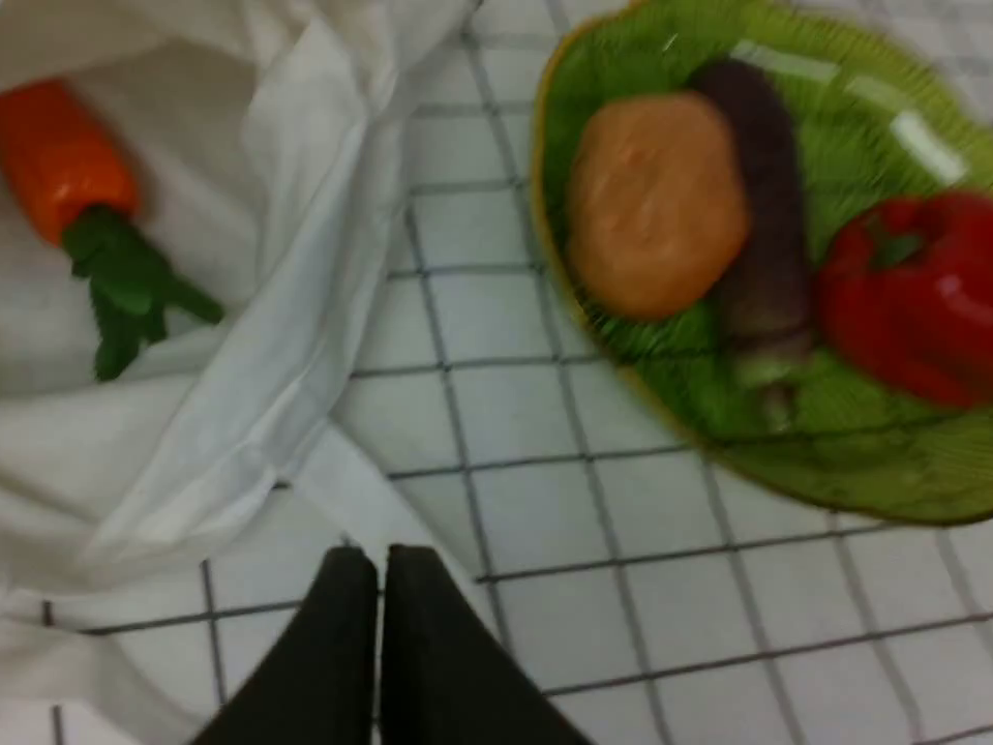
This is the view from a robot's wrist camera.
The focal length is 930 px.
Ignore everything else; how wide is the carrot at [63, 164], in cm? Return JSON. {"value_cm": 3.7}
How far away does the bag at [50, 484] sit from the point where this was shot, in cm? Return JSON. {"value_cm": 27.9}
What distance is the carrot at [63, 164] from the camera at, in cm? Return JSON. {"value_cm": 30.9}
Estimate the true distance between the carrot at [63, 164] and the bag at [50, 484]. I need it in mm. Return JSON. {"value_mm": 107}
